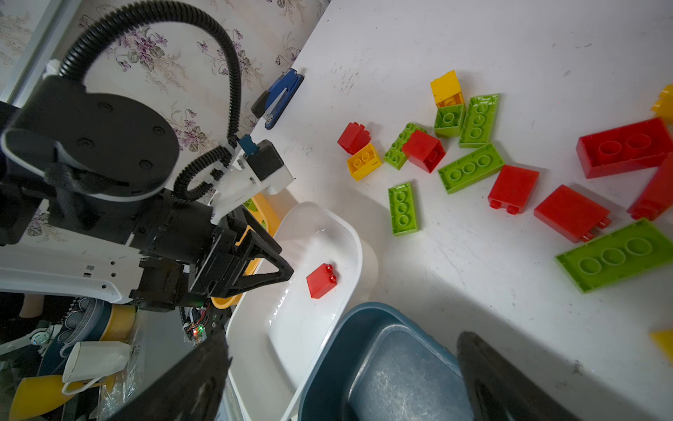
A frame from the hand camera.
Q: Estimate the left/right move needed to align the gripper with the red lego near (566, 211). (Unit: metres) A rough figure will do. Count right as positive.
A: +0.20
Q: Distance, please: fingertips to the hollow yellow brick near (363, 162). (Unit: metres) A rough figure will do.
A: 0.30
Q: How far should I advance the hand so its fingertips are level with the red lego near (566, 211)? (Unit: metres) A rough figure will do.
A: 0.12
